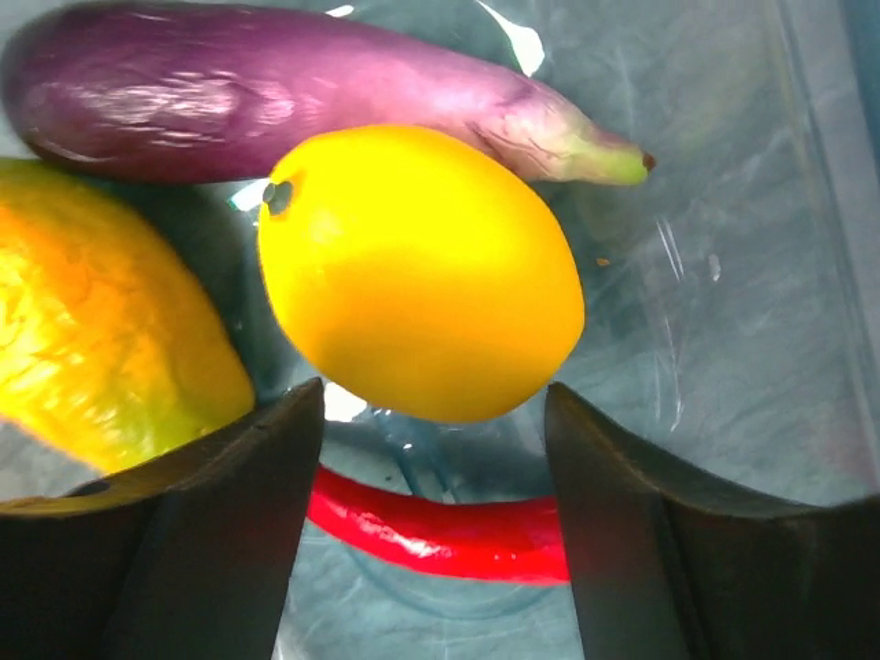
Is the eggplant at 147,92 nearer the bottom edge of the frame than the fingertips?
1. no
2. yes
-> 1
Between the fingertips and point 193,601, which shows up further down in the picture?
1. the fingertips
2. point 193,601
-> 2
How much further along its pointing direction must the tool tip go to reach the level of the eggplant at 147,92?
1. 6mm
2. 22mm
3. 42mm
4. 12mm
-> 3
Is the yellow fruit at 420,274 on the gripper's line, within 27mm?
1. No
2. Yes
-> 1
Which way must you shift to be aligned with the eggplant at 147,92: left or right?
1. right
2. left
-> 2
